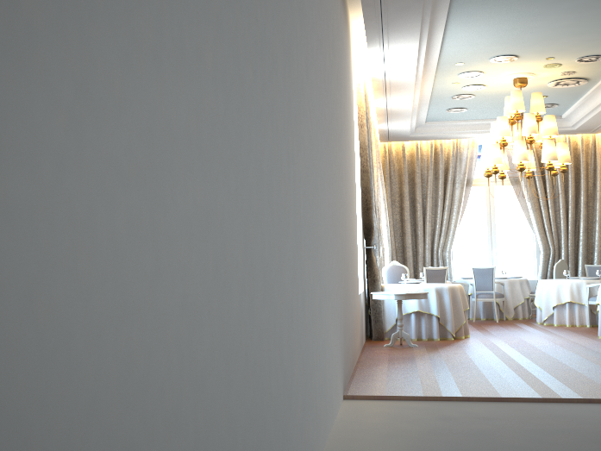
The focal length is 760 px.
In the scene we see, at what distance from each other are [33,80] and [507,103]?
1295cm

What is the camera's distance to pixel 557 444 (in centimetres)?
520

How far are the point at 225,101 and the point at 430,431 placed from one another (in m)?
3.94

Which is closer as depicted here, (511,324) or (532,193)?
(511,324)

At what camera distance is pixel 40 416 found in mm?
1078

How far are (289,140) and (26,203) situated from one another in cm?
278

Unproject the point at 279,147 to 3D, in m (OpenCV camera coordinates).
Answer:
(-0.09, -0.36, 3.45)

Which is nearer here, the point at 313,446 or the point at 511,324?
the point at 313,446

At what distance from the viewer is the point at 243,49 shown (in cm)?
264

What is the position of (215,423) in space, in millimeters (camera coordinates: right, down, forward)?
(-235, 542, 2116)

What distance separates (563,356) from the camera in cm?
969

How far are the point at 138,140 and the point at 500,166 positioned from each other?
12578 mm

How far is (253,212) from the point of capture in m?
2.77

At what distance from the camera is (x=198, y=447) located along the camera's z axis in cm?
194

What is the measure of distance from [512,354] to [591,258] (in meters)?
8.76

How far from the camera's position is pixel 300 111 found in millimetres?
4280

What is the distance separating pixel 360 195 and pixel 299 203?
25.7 feet

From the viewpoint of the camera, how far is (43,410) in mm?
1089

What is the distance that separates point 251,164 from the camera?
274cm

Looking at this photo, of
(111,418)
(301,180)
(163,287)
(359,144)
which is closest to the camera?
(111,418)

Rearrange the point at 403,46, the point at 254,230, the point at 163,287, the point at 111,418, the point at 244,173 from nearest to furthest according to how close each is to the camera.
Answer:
the point at 111,418
the point at 163,287
the point at 244,173
the point at 254,230
the point at 403,46

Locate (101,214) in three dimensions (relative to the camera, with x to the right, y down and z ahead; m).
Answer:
(-0.35, -0.02, 1.31)

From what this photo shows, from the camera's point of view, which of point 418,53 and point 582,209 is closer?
point 418,53
